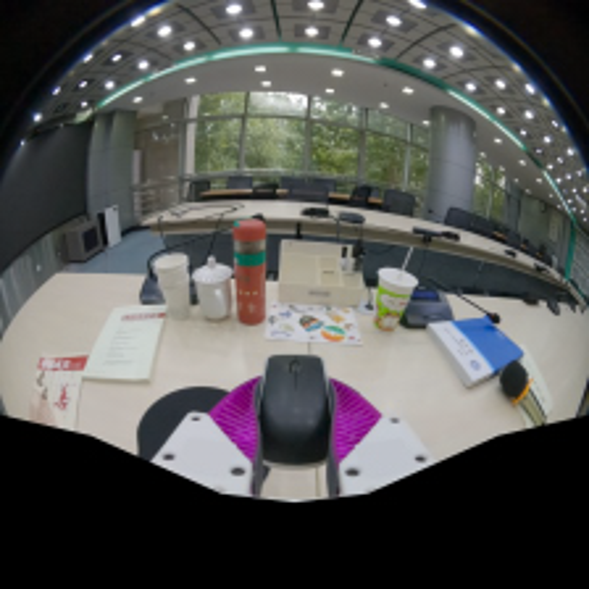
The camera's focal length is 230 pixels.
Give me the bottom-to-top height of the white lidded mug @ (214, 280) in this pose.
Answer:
117 millimetres
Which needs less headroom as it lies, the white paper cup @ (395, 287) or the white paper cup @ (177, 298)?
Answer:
The white paper cup @ (177, 298)
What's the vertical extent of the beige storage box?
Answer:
113 millimetres
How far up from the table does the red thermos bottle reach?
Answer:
217 millimetres
